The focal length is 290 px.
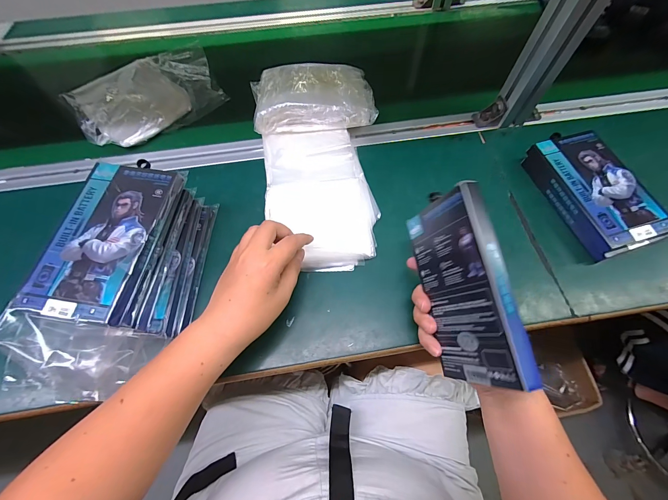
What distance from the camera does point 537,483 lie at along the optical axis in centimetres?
24.5

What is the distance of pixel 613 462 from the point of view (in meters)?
0.839

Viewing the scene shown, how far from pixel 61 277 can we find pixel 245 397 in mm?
281

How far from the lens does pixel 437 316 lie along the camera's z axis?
29.3 centimetres

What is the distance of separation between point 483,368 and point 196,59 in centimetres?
60.7

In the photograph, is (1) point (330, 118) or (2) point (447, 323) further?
(1) point (330, 118)

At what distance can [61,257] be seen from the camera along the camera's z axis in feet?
0.907

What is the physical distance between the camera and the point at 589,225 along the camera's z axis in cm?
35.7

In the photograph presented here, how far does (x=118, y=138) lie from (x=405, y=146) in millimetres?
420

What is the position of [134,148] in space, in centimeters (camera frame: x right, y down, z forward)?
(-30.5, -15.6, 44.7)

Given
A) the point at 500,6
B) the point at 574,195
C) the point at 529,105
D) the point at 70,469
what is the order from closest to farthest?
the point at 70,469
the point at 574,195
the point at 529,105
the point at 500,6

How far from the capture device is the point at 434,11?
2.018 ft

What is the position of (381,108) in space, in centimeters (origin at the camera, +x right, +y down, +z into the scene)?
(13.6, -40.8, 84.3)

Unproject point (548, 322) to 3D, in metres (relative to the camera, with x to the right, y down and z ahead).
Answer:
(0.245, 0.084, 0.335)

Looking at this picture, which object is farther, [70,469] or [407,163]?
[407,163]

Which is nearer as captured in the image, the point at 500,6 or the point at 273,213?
the point at 273,213

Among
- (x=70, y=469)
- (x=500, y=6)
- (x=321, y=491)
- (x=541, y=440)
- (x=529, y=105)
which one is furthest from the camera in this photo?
(x=500, y=6)

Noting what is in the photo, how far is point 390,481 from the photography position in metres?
0.302

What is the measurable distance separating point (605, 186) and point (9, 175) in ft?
2.723

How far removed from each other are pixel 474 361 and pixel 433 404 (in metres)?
0.198

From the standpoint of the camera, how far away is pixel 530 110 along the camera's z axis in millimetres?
441

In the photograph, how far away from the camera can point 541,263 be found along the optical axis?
364mm

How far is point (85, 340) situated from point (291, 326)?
8.39 inches
